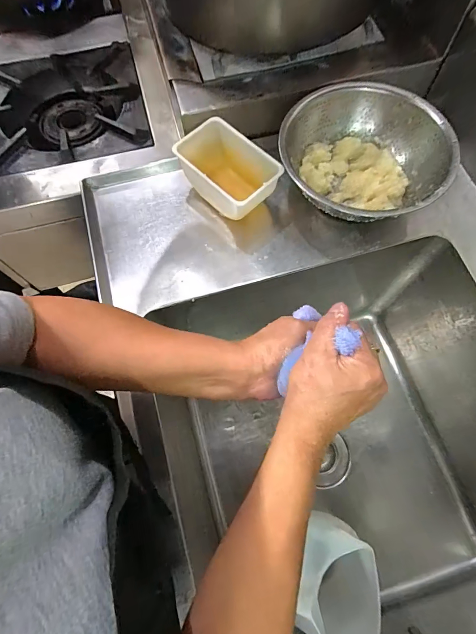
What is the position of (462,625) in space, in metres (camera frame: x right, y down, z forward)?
(0.312, 0.429, 0.478)

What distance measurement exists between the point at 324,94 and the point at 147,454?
56.0 centimetres

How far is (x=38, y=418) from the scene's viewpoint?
0.19 meters

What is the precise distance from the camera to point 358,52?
22.01 inches

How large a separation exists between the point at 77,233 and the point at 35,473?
1.875ft

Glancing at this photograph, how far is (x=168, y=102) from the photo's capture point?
2.242ft

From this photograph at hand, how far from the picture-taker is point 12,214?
0.59m

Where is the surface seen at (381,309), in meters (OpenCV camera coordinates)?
(0.313, -0.017, 0.749)

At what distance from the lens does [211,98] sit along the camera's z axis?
1.695 feet

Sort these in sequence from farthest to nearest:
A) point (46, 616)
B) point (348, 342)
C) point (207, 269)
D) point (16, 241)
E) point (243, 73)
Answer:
point (16, 241) > point (243, 73) > point (207, 269) > point (348, 342) > point (46, 616)

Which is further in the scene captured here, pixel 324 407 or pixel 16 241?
pixel 16 241

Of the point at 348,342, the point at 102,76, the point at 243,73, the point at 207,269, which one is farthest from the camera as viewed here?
the point at 102,76

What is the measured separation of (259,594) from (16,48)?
105.4cm

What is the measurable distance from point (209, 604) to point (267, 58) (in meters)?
0.69

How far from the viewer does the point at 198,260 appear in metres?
0.50

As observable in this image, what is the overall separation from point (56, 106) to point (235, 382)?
0.74 m

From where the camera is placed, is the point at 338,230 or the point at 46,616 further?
the point at 338,230

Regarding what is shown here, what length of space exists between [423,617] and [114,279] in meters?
0.69

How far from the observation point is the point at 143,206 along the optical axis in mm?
537

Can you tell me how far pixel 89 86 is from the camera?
72.9 centimetres

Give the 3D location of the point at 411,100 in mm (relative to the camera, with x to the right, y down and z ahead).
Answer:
(252, -316, 502)

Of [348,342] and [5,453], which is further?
[348,342]

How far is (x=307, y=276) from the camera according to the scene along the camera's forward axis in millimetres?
503
